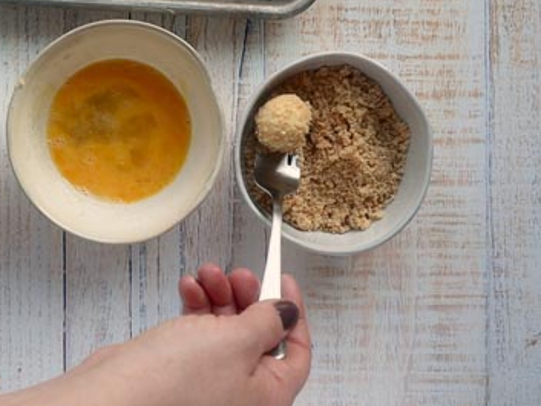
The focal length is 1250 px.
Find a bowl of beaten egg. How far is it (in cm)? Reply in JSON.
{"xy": [115, 130], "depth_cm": 76.2}
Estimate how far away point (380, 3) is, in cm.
78.0
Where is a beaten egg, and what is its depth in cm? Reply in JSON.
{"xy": [118, 130], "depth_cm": 76.2}
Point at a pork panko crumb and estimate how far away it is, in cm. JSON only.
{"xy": [340, 152], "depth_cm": 74.2}
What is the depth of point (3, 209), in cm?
76.8
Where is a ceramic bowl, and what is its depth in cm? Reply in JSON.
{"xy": [83, 203], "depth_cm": 75.6}
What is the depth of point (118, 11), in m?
0.756
